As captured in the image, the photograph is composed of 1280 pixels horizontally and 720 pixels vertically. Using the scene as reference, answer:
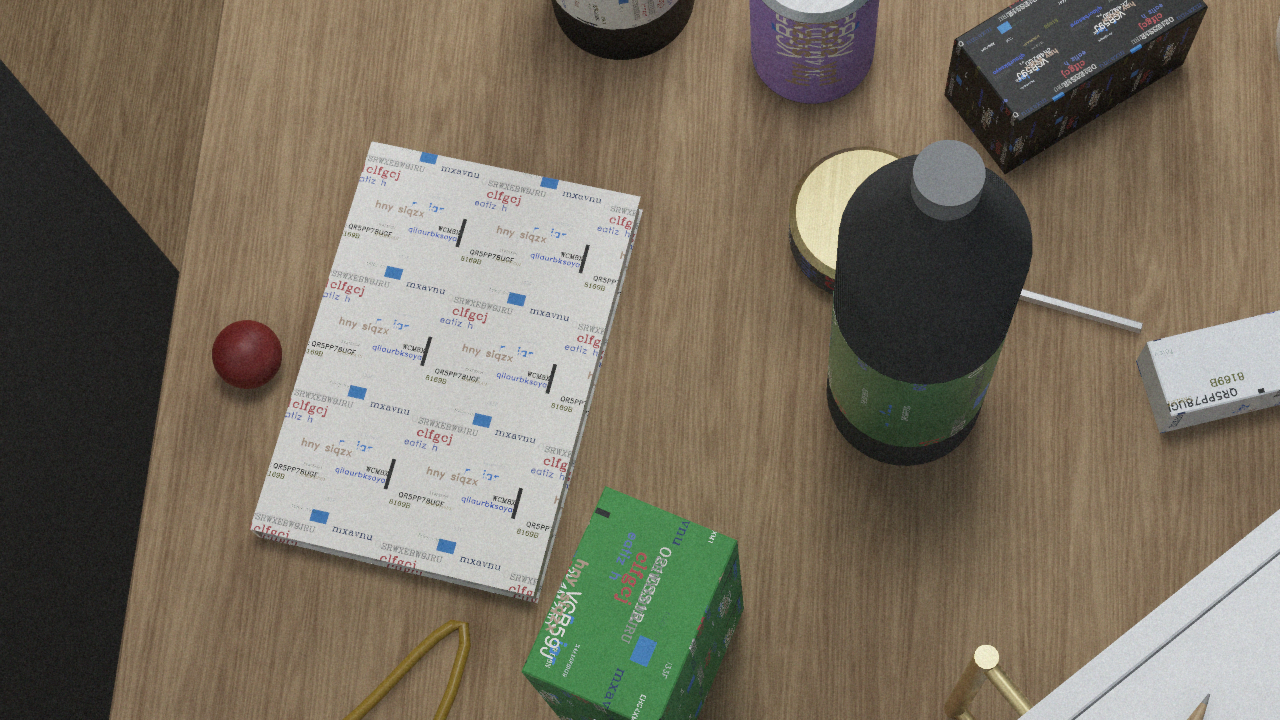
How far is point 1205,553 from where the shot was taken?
1.06m

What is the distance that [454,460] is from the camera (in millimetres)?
1085

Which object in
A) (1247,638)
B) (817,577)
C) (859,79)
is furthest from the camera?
(859,79)

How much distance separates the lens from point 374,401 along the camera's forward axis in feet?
3.60

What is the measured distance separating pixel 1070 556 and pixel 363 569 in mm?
394

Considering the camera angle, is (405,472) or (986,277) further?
(405,472)

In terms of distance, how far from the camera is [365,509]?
3.541ft

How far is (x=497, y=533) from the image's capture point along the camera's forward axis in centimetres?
107.0

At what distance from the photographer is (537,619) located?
3.526 ft

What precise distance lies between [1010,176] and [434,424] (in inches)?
14.42

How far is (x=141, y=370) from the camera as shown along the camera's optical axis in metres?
1.87

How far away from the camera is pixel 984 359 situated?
93.4cm

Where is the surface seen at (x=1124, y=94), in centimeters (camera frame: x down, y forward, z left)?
(-15.6, 113.5, -28.4)

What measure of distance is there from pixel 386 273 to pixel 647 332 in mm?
155

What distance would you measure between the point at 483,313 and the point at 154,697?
0.28 meters

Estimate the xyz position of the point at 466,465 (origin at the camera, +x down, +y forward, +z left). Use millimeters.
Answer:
(59, 1083, 97)

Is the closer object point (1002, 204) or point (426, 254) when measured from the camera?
point (1002, 204)
